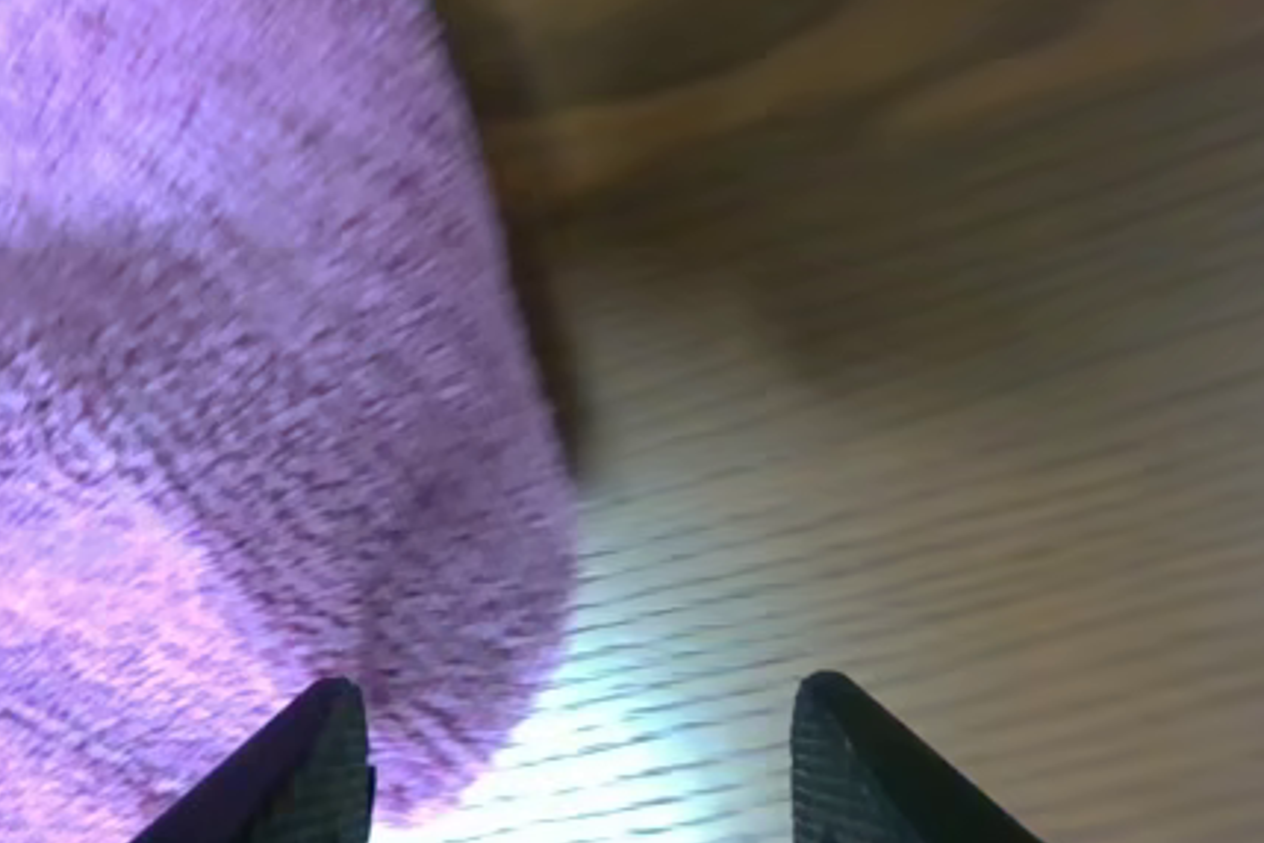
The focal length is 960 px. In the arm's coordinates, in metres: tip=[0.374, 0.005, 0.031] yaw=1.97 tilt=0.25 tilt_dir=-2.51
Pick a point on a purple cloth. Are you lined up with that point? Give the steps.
Purple cloth: at (95, 449)
Where the gripper would land: (586, 582)
Error right in the picture ~ -0.058 m
Error up in the picture ~ 0.024 m
Picture right, in the arm's axes = (cos(yaw), sin(yaw)) = (cos(1.97), sin(1.97)) = (-0.389, 0.921)
Picture up, in the arm's axes = (-sin(yaw), cos(yaw)) = (-0.921, -0.389)
Move = error right * picture right + error up * picture up = -0.058 * (-0.389, 0.921) + 0.024 * (-0.921, -0.389) = (0.000, -0.063) m
New position = tip + move = (0.374, 0.005) + (0.000, -0.063) = (0.374, -0.058) m
Length of the move = sqrt(0.000**2 + (-0.063)**2) = 0.063 m
Lined up (within 0.02 m)? 0.063 >= 0.02, so no
